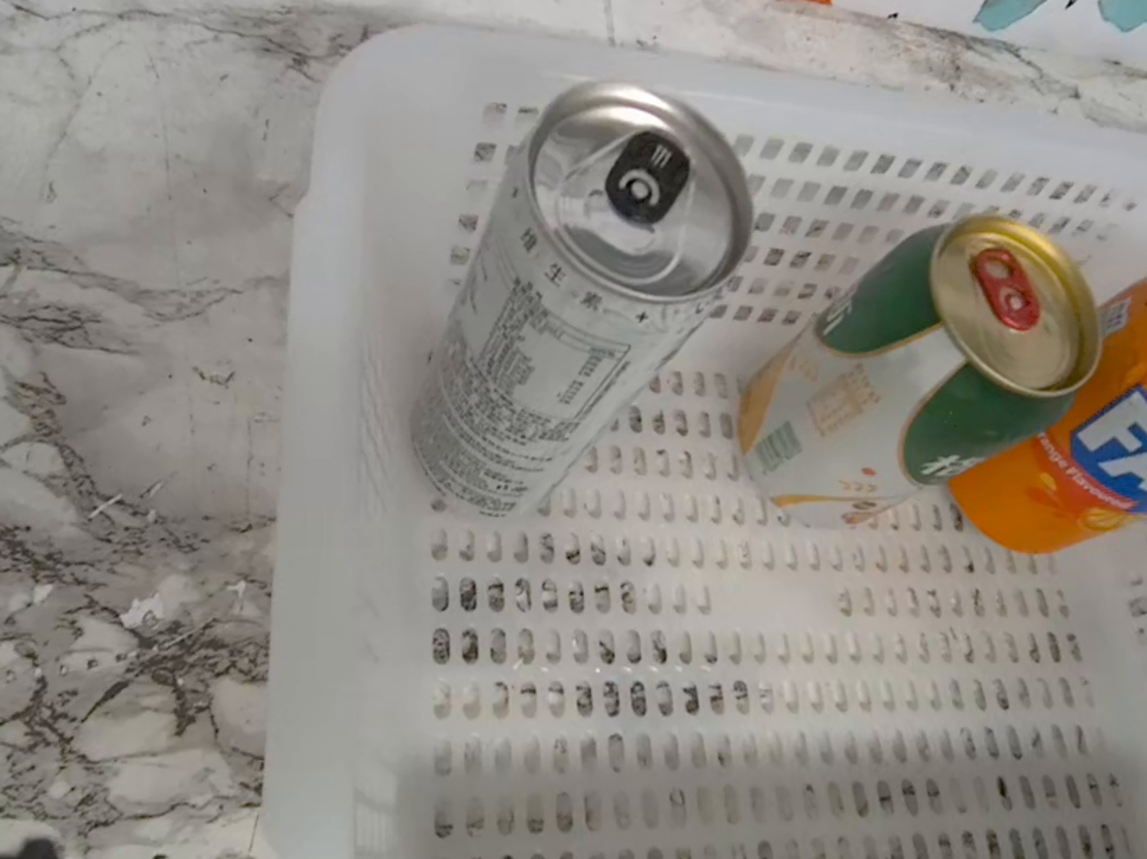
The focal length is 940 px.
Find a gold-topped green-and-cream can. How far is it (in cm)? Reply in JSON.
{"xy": [948, 356], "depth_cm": 25.3}
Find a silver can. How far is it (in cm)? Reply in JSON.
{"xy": [615, 230], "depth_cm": 19.8}
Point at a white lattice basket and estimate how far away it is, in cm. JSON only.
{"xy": [652, 727], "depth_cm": 30.2}
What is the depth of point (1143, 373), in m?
0.275
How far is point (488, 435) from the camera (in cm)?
25.9
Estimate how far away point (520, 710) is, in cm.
29.4
